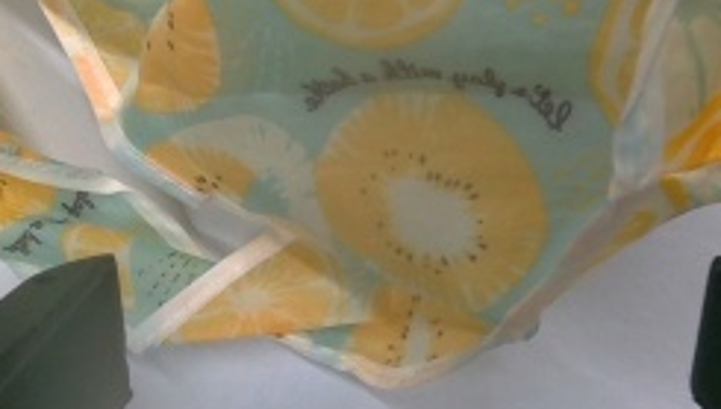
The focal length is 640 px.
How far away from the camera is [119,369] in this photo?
89 mm

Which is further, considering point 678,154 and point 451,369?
point 451,369

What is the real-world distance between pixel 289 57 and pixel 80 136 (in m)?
0.110

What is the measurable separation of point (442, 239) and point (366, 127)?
0.027 m

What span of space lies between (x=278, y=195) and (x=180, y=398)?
0.080 meters

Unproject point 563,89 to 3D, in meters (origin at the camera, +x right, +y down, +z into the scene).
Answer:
(0.031, -0.018, 0.099)

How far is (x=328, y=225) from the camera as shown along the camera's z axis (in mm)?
135

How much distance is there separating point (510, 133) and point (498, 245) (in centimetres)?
2.4

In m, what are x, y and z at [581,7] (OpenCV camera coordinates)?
(0.031, -0.028, 0.092)

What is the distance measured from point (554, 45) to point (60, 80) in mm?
159

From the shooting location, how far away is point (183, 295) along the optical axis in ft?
0.555

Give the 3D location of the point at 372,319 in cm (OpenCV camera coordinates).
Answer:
(0.3, 3.0, 16.7)

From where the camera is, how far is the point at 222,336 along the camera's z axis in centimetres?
17.0

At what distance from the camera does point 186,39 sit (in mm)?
115

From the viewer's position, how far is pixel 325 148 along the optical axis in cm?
12.4

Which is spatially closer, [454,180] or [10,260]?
[454,180]

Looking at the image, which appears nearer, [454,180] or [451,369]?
[454,180]

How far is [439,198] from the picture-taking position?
0.122 metres

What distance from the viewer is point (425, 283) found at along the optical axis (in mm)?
135

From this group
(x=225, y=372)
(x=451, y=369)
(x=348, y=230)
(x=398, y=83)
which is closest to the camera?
(x=398, y=83)

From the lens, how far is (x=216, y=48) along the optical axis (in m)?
0.115

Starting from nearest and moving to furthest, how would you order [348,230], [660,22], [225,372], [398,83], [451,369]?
1. [660,22]
2. [398,83]
3. [348,230]
4. [451,369]
5. [225,372]
